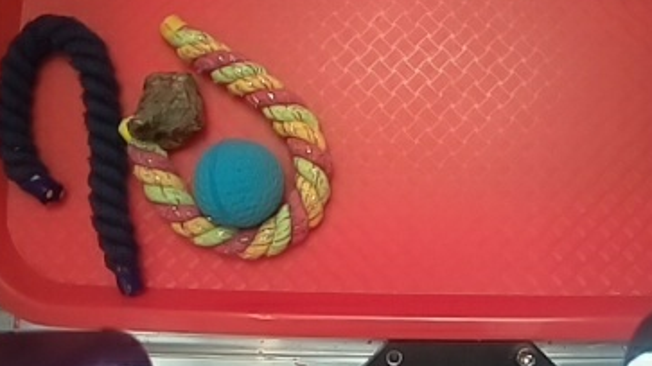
* **width of the ball in scene (centimeters):** 4.0
